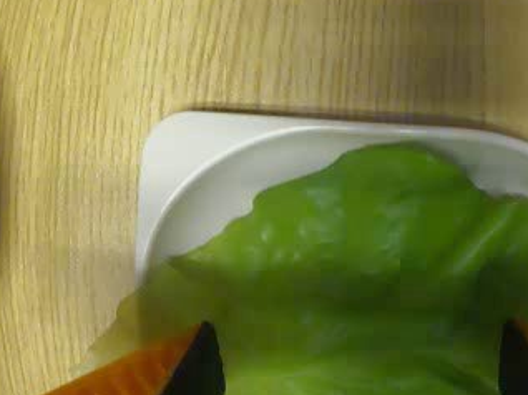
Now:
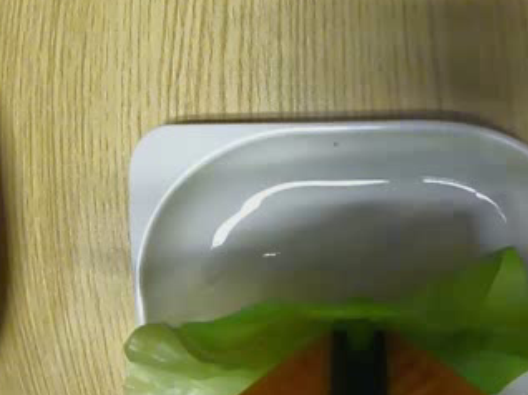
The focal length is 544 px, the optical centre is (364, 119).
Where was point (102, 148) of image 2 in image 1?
[114, 130]
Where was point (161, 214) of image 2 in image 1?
[173, 206]
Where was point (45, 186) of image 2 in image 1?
[46, 165]
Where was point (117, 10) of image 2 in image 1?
out of view
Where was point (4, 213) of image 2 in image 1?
out of view
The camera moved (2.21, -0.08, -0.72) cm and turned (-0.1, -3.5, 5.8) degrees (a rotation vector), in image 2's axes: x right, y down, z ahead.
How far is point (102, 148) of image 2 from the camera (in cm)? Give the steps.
Same point in image 1: (114, 130)
Lens distortion: too large to triangulate
Estimated depth ≈ 17.5 cm
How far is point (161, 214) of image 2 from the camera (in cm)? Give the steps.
Same point in image 1: (173, 206)
Lens distortion: too large to triangulate
Estimated depth ≈ 16.6 cm
